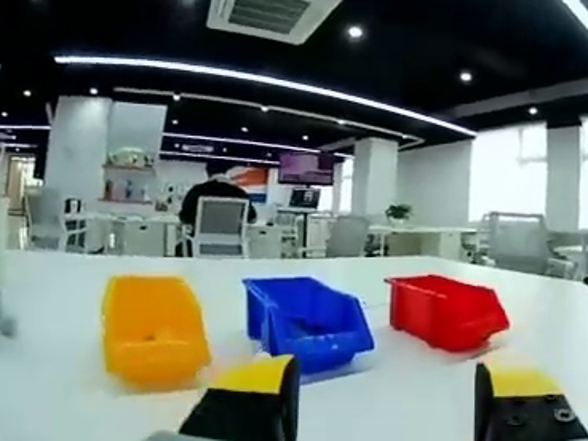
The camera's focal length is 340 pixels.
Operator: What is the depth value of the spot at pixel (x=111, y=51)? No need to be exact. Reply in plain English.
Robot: Looks like 3.3 meters.
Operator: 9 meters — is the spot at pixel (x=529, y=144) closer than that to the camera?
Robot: yes
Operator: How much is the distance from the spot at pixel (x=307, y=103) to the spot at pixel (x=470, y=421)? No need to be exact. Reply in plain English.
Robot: Just about 4.9 meters.
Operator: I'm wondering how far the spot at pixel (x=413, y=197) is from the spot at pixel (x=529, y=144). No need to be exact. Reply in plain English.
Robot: Somewhere around 2.3 meters.
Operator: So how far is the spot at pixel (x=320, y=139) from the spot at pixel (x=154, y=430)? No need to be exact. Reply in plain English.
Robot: ~5.4 meters
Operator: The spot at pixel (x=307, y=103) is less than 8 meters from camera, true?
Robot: yes
